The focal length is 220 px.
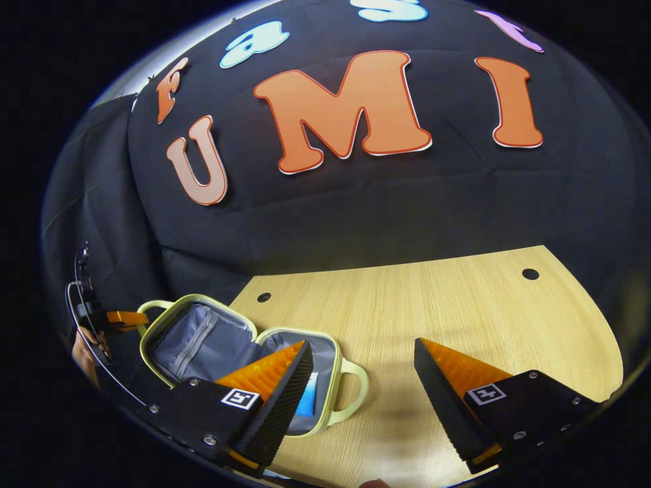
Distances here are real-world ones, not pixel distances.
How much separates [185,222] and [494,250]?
1038 mm

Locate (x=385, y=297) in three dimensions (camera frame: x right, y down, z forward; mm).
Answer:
(153, 157, 532)

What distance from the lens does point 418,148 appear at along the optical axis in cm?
38.3

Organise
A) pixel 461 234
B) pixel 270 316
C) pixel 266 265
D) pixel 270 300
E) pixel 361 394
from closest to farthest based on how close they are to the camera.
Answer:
pixel 361 394, pixel 461 234, pixel 270 316, pixel 270 300, pixel 266 265

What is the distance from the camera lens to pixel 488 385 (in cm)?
5.5

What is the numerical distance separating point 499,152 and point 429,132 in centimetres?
17.6

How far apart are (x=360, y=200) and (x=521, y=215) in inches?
17.79

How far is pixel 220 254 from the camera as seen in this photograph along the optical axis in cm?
73.4

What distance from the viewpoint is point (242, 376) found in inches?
3.73

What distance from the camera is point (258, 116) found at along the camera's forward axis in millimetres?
414

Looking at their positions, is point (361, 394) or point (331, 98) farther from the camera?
point (331, 98)

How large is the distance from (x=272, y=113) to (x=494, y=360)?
746mm

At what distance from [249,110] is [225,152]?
14.6 centimetres

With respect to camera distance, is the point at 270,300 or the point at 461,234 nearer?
the point at 461,234

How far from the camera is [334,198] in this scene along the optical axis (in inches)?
20.33

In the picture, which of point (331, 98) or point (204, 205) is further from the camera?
point (204, 205)

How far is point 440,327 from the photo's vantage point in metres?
0.386

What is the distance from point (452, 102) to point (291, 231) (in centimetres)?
55.3

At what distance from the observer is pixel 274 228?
617 mm

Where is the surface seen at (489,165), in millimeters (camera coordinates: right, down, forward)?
(359, -210, 355)

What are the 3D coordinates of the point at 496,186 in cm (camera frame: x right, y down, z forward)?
(39.8, -16.4, 38.1)

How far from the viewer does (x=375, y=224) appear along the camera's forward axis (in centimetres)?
54.4

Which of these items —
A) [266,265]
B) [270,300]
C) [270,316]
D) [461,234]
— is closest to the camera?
[461,234]
